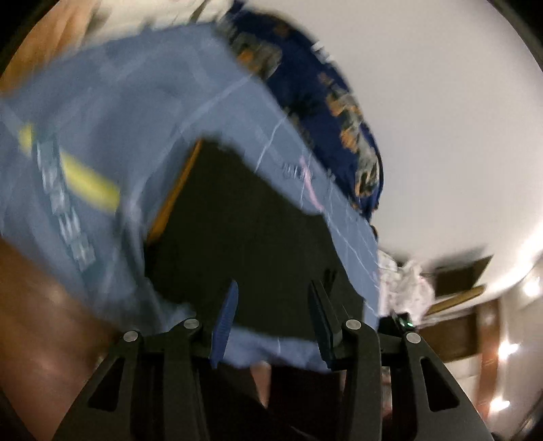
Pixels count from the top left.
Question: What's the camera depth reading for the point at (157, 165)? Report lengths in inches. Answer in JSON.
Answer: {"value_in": 6.6}

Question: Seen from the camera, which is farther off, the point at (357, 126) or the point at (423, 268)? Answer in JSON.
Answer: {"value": "point at (423, 268)"}

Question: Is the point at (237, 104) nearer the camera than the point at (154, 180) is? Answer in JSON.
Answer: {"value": false}

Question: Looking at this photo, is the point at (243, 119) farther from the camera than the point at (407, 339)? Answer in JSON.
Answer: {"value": true}

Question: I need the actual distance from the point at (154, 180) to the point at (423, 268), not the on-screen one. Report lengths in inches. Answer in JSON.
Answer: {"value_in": 73.2}

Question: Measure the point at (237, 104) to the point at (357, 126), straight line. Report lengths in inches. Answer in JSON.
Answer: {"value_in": 15.8}

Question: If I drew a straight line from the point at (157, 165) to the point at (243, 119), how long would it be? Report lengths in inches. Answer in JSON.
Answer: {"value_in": 8.0}

